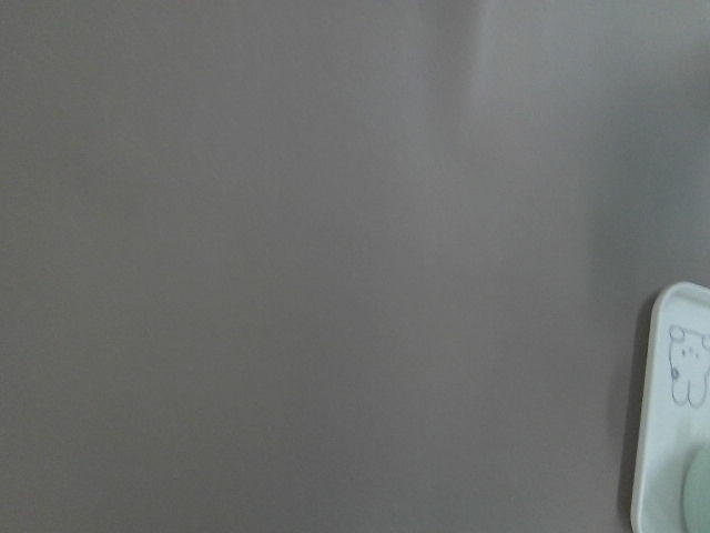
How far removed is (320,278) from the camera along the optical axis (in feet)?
1.11

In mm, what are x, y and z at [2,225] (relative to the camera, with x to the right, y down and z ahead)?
(-191, -24, 279)

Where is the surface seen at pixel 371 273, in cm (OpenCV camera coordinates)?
(1.1, 0.3, 35.1)

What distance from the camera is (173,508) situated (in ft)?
0.98

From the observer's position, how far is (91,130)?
11.72 inches

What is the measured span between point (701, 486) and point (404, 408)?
0.814 ft

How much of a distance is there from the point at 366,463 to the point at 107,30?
0.31 metres

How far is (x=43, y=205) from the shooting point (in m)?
0.29

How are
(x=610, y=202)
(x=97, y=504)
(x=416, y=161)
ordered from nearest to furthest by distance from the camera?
(x=97, y=504)
(x=416, y=161)
(x=610, y=202)

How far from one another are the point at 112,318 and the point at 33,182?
0.09 meters

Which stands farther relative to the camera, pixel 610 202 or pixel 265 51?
pixel 610 202

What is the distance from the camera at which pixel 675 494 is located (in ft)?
1.41

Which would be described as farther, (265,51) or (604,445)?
(604,445)

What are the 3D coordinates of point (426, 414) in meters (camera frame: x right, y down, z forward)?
(0.049, 0.100, 0.357)

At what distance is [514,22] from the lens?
40.8 centimetres

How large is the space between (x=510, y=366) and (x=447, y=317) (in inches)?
2.55

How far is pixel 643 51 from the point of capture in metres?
0.46

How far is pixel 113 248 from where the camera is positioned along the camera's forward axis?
0.30 m

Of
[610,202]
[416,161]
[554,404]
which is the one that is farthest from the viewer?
[610,202]

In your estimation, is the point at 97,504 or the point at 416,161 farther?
the point at 416,161

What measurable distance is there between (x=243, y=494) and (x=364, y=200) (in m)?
0.20

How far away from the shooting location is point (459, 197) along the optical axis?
380 mm

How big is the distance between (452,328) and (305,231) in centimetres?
12.6
